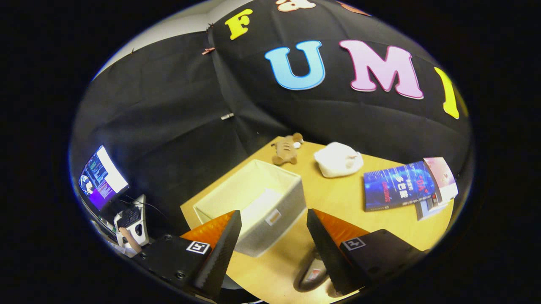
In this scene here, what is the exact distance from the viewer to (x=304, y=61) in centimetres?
50.7

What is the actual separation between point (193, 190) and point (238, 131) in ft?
2.192

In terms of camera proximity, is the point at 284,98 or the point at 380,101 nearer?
the point at 380,101

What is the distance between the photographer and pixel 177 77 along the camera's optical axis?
66.8 cm

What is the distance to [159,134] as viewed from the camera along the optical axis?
2.308ft

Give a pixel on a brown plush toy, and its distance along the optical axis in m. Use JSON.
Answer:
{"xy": [287, 148], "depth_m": 0.672}

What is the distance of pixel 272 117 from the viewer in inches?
36.37

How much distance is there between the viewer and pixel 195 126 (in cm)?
88.4

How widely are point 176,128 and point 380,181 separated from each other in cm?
118.2

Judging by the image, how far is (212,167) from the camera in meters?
1.023

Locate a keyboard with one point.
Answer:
(129, 217)

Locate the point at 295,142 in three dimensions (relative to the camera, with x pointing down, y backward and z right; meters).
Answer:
(-0.091, -0.741, 0.117)

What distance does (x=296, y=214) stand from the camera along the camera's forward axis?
38.2cm

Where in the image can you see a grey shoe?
[312, 274]

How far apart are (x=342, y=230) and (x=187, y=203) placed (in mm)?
744

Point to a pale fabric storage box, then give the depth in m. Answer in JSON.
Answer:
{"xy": [253, 198], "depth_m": 0.506}

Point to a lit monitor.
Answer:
(101,177)

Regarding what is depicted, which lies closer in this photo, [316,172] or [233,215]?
[233,215]

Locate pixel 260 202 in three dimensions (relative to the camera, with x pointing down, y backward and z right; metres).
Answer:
(0.195, -0.502, -0.052)

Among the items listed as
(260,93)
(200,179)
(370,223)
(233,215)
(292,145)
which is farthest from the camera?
(200,179)

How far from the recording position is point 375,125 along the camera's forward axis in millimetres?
507

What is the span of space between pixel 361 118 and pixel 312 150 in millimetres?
315

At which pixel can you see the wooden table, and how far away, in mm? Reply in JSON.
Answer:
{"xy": [338, 198], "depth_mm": 418}
